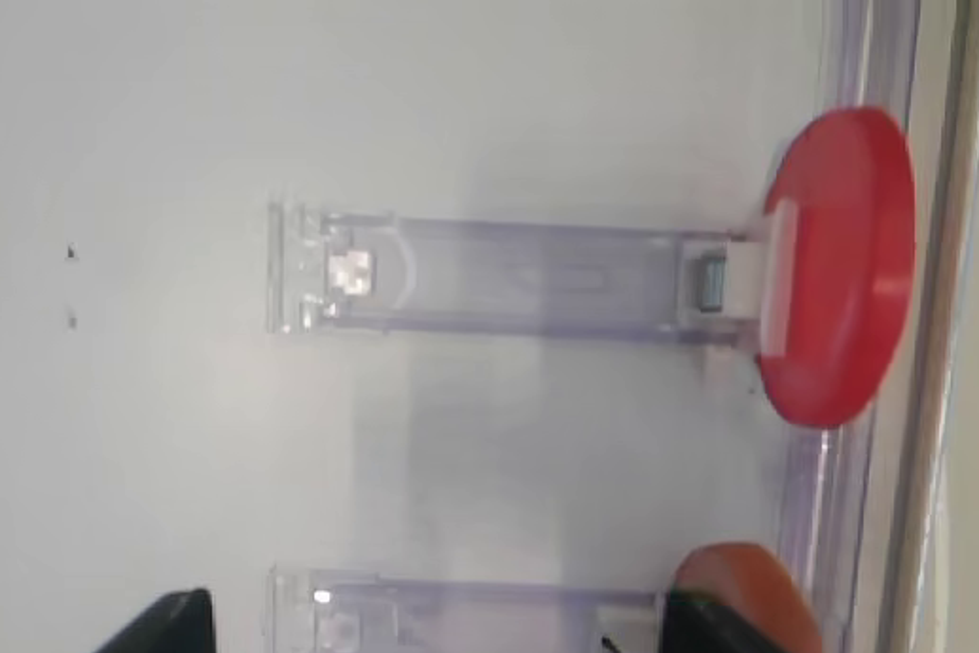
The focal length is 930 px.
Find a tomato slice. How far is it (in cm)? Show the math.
Location: (841, 265)
Edge pixels: (830, 429), (847, 108)
Span in the image = √((847 − 830)² + (429 − 108)²) = 321 px
True span ≈ 7.9 cm
Distance from the camera = focal length × true span ÷ span in the image = 930 × 7.9 ÷ 321 = 22.9 cm
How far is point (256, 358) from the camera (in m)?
0.293
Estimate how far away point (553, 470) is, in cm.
29.8
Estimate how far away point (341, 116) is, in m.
0.284
